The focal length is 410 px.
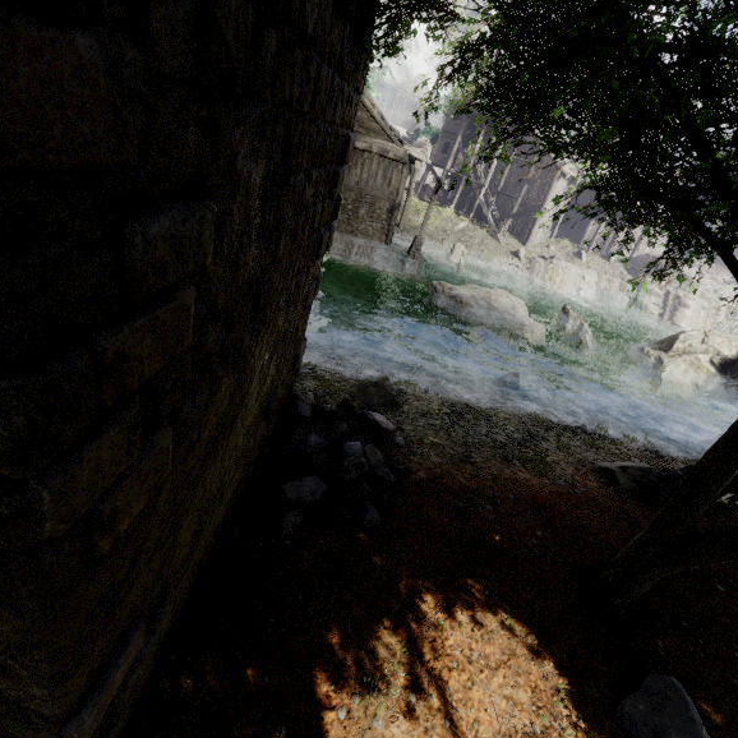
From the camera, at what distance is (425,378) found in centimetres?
1415

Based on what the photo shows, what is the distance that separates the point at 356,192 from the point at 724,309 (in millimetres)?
34989

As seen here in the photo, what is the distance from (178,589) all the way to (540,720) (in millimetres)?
4142

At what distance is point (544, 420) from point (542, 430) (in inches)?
41.8

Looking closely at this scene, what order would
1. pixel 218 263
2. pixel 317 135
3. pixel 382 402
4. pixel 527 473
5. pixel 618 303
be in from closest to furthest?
pixel 218 263
pixel 317 135
pixel 527 473
pixel 382 402
pixel 618 303

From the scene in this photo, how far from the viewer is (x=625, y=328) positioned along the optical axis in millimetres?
29735

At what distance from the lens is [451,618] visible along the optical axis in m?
5.12

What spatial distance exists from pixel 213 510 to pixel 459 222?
1462 inches

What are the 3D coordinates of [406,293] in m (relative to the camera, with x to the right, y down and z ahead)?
(2.24, -4.51, 24.48)

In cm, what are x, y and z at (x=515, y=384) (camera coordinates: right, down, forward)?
(564, 62, 1570)

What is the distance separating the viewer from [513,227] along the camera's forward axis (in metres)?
38.0

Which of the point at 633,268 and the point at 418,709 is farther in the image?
the point at 633,268

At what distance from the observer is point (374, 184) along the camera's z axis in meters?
27.5

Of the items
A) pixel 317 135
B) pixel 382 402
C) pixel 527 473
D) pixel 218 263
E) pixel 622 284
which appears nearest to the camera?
pixel 218 263

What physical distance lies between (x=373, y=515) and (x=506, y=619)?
225 cm

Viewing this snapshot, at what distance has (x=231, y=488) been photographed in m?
4.98

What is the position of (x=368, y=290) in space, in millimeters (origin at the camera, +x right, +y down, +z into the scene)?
(-42, -4410, 23202)

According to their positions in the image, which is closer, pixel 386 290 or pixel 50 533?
pixel 50 533

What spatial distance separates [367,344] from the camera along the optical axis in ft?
53.9

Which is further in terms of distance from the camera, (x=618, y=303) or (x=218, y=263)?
(x=618, y=303)

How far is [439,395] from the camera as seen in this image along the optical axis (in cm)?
1283

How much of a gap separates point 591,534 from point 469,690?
13.0ft

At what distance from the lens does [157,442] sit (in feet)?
7.39
